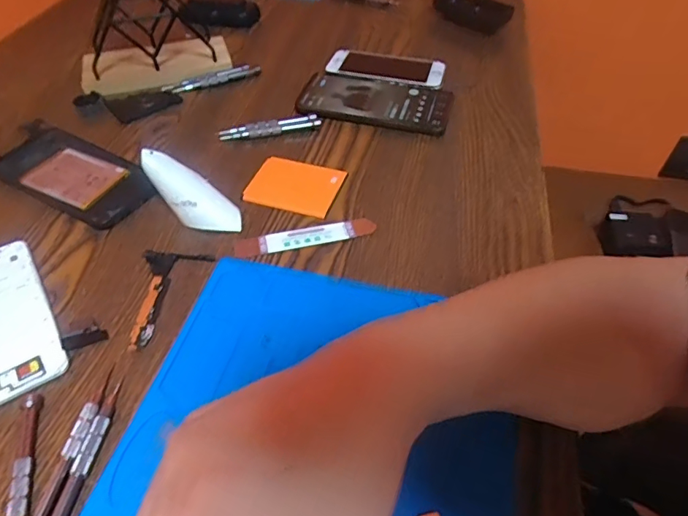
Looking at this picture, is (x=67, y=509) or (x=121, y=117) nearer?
(x=67, y=509)

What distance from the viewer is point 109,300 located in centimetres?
37.4

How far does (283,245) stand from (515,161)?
0.252 m

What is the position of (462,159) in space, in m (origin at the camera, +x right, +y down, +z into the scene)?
(0.116, -0.096, 0.489)

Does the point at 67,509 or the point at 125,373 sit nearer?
the point at 67,509

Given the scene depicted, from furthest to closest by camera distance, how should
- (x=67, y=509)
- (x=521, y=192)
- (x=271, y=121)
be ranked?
(x=271, y=121) > (x=521, y=192) > (x=67, y=509)

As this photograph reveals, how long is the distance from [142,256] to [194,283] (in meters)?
0.056

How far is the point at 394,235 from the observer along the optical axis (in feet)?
1.387

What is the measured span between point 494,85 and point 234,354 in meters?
0.455

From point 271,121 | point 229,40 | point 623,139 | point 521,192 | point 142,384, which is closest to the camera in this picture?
point 142,384

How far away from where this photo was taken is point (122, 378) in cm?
32.8

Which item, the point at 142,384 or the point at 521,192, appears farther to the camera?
the point at 521,192

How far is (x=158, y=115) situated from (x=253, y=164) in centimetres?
13.9

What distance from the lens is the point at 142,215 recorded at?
0.439 meters

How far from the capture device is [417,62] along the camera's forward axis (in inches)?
24.23

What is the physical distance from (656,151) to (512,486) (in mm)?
876

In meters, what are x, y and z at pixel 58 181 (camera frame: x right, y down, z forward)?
(-0.262, -0.070, 0.458)

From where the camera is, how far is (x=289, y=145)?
51.0 centimetres

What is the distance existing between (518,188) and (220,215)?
10.61 inches

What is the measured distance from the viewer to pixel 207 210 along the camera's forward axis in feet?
1.382

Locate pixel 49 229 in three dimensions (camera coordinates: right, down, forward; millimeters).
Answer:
(-252, -24, 426)

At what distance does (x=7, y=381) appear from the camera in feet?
1.070

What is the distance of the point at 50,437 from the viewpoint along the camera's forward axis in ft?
1.001
